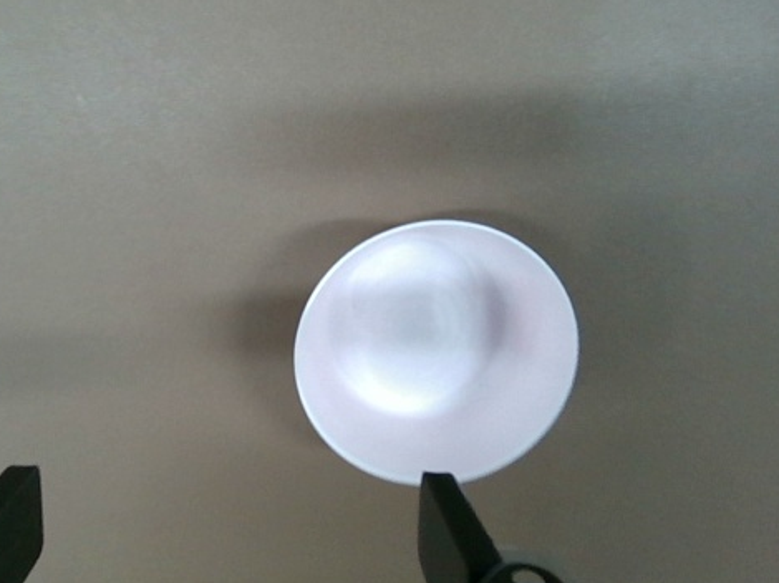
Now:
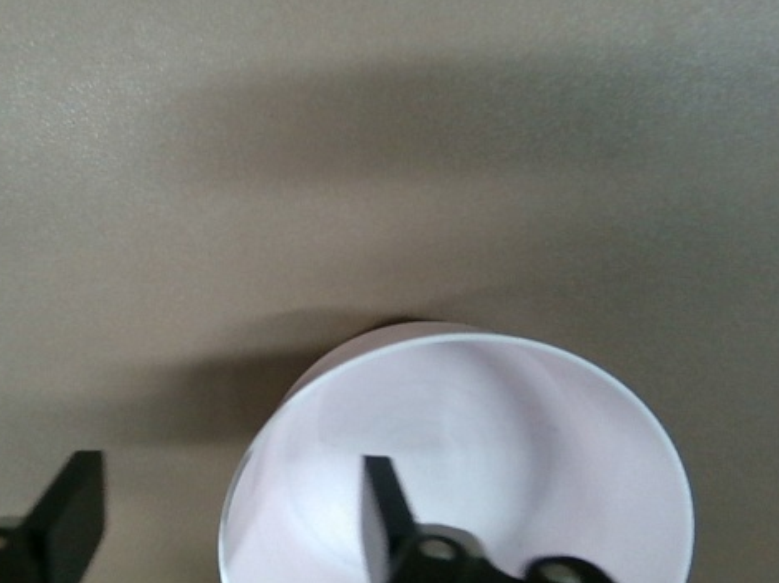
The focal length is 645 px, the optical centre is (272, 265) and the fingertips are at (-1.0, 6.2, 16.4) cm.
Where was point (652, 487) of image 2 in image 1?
[558, 327]
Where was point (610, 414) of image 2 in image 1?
[533, 283]
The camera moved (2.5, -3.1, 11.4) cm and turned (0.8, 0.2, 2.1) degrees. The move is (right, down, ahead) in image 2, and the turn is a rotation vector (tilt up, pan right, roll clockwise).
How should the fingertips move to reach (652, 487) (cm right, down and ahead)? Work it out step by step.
Match in image 1: (558, 327)
Lens distortion: small
Without the rotation = (558, 327) rotated by (-0.8, -0.2, -2.1) degrees = (558, 326)
Disparity in y = 326 - 487 = -161 px
Pixels from centre = 326 - 265 = 61 px
Depth = (focal length * move down - pixels from centre * move ahead) / disparity = (645 * (-3.1) - 61 * 11.4) / (-161) = (-1999.5 - 695.4) / (-161) = -2694.9 / (-161) = 16.7 cm
Right of the camera ≈ 9.9 cm
Down from the camera ≈ 5.9 cm
Offset = (right, down, depth) - fingertips = (9.9, 5.9, 16.7) - (-1.0, 6.2, 16.4) = (10.9, -0.3, 0.3) cm
Between the fingers? no
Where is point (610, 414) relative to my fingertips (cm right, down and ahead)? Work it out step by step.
Match in image 1: (533, 283)
Lens distortion: small
Without the rotation = (533, 283) rotated by (-0.8, -0.2, -2.1) degrees = (531, 282)
Disparity in y = 282 - 414 = -132 px
Pixels from centre = 282 - 265 = 17 px
Depth = (focal length * move down - pixels from centre * move ahead) / disparity = (645 * (-3.1) - 17 * 11.4) / (-132) = (-1999.5 - 193.8) / (-132) = -2193.3 / (-132) = 16.6 cm
Right of the camera = (x - centre x) * depth / focal length = (610 - 272) * 16.6 / 645 = 8.7 cm
Down from the camera = (y - centre y) * depth / focal length = (414 - 265) * 16.6 / 645 = 3.8 cm
Offset = (right, down, depth) - fingertips = (8.7, 3.8, 16.6) - (-1.0, 6.2, 16.4) = (9.7, -2.4, 0.2) cm
Between the fingers? no
